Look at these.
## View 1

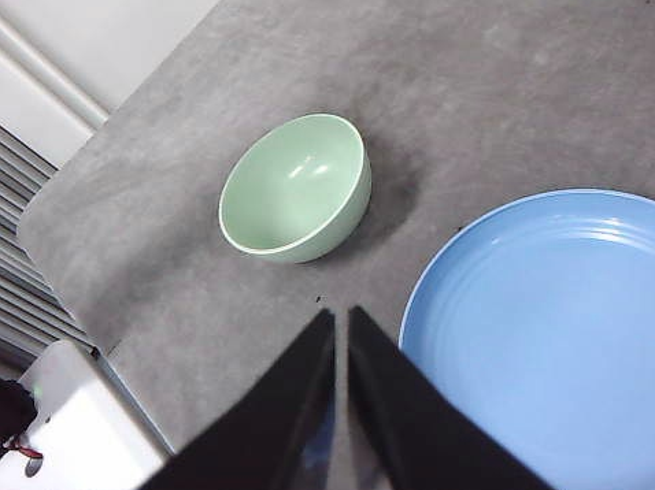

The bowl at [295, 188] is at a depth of 22.0 inches.
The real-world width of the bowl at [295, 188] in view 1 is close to 5.2 inches.
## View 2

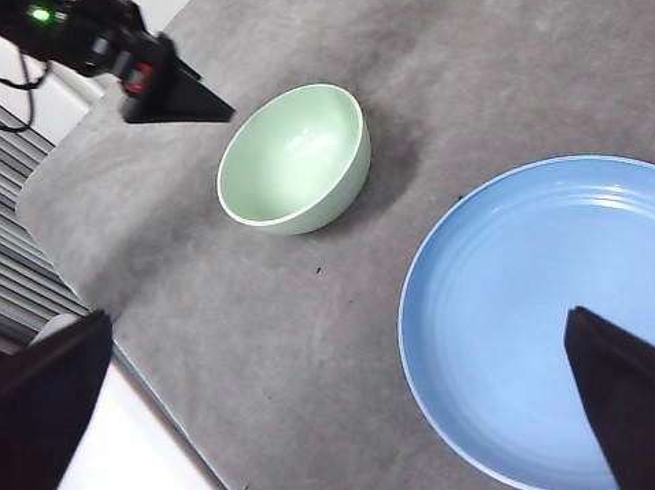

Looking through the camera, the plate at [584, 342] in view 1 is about 14.0 inches away.
